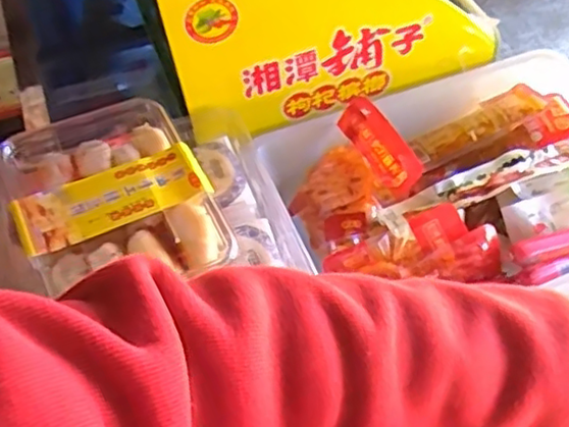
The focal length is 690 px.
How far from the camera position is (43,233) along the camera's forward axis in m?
0.456

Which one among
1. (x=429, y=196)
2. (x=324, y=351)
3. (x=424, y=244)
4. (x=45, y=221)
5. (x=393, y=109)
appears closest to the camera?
(x=324, y=351)

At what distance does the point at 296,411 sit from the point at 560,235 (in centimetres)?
33.8

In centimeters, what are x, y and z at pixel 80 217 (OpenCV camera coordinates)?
(-12.8, 0.3, 46.0)

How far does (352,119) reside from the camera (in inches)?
24.28

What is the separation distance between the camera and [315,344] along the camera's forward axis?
284 millimetres

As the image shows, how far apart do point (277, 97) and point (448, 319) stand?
34.1 cm

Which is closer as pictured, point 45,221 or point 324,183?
point 45,221

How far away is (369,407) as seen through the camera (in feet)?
0.953

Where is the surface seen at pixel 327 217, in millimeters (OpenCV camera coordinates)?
(39, 4, 602)

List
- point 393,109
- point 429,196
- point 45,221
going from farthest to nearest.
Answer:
1. point 393,109
2. point 429,196
3. point 45,221

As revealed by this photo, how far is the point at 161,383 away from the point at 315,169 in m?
0.400

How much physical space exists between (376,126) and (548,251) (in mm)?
183

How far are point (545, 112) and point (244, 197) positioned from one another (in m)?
0.301

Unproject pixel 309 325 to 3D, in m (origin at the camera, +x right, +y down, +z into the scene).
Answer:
(0.011, 0.046, 0.284)

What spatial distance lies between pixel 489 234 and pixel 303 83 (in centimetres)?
21.0

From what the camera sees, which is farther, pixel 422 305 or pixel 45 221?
pixel 45 221

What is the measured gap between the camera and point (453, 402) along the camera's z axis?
1.020 feet

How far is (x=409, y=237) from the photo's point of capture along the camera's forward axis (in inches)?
20.56

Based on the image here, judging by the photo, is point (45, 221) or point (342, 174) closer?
point (45, 221)

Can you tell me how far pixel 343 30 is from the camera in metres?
0.578

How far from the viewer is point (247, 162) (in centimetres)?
57.7

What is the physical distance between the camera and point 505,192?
571 millimetres
